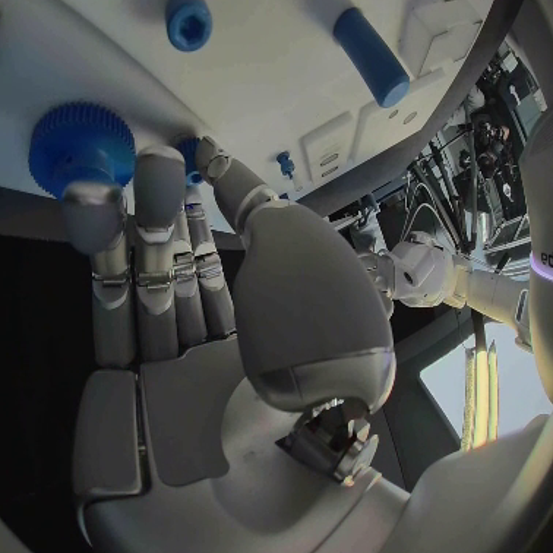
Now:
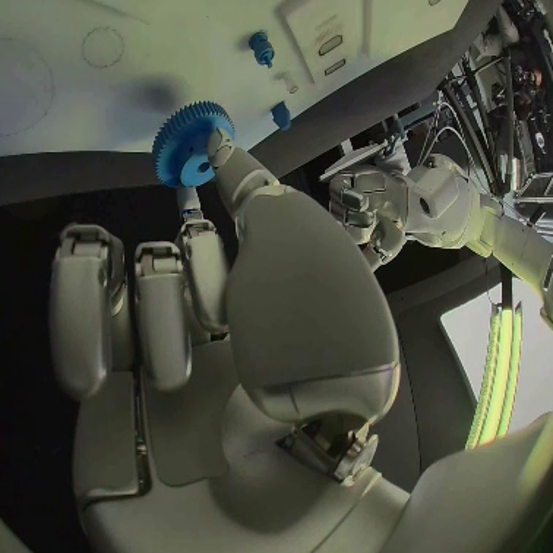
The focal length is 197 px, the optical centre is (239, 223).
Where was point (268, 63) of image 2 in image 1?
[289, 174]
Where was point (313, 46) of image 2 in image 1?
[318, 161]
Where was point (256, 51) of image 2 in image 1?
[282, 166]
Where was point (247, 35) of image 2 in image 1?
[277, 153]
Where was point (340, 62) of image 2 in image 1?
[333, 168]
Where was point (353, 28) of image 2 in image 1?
[346, 147]
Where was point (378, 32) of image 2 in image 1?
[363, 147]
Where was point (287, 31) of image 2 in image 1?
[303, 151]
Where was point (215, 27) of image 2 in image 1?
[260, 148]
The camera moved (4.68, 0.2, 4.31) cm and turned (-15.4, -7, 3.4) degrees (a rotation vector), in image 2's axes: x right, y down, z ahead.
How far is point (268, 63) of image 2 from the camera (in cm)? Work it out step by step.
In image 1: (289, 174)
Lens distortion: too large to triangulate
Depth by eye ≈ 11.8 cm
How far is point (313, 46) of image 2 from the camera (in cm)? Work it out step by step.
In image 1: (318, 161)
Lens distortion: too large to triangulate
Depth by eye ≈ 12.9 cm
